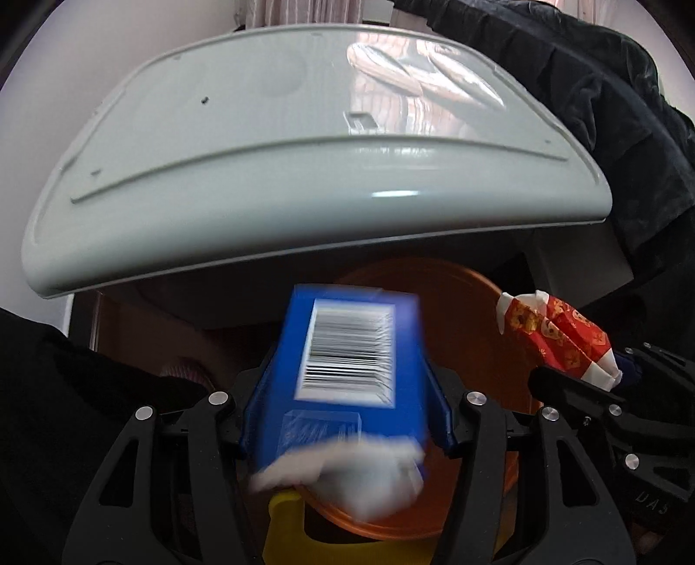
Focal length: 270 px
What is the distance between the camera and the point at (521, 341)?
Answer: 11 cm
How much farther from the camera is the point at (499, 393) than the point at (493, 437)?
Answer: 18 cm
the camera and the point at (486, 329) less than 30 cm apart?
Answer: yes
Looking at this photo, is the point at (548, 352) or the point at (205, 202) farther from where the picture was taken?
Answer: the point at (205, 202)
camera to the point at (435, 170) distance pls
Answer: 15 cm
The point at (205, 202) to the point at (486, 329), how far?
Answer: 27 cm
